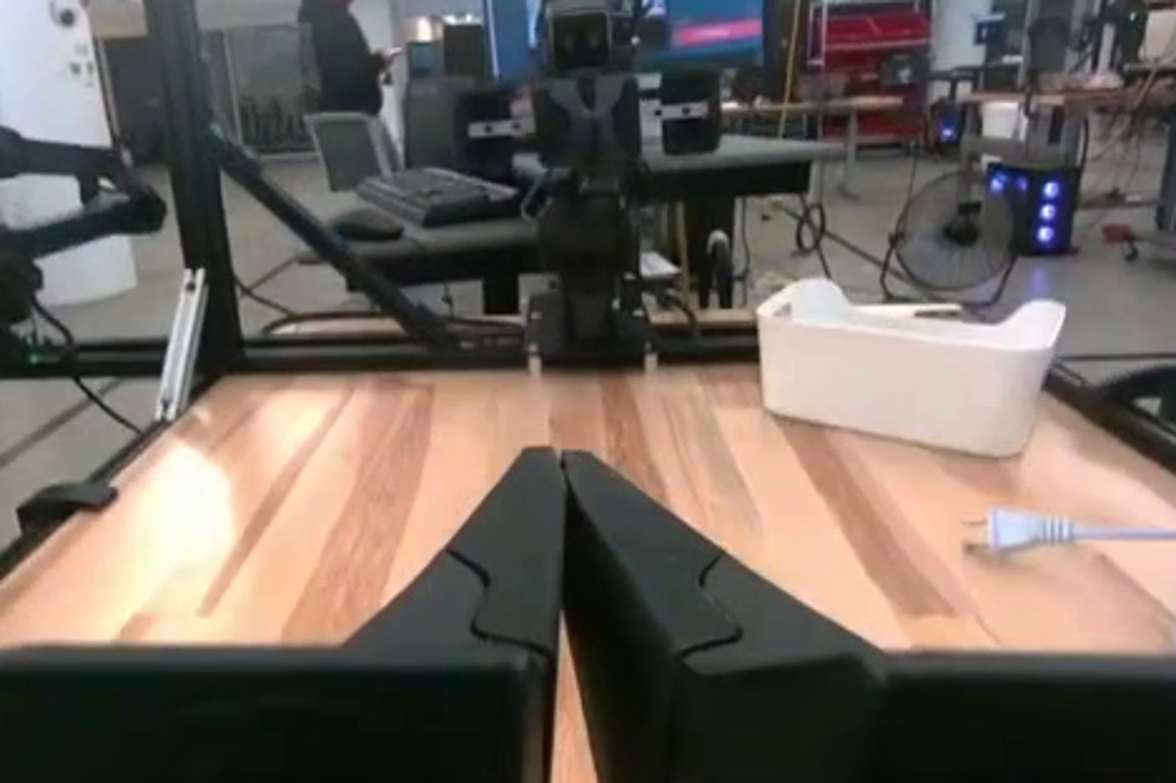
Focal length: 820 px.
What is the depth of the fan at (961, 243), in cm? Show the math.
Actual size ≈ 54.2 cm
Endpoints: (900, 213), (1010, 268)
Apparent size = √((1010 − 900)² + (268 − 213)²) = 123 px
Distance from the camera = focal length × actual size / apparent size = 820 × 54.2 / 123 = 361.3 cm
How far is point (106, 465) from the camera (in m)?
0.618
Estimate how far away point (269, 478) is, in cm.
58.9
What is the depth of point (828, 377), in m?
0.605
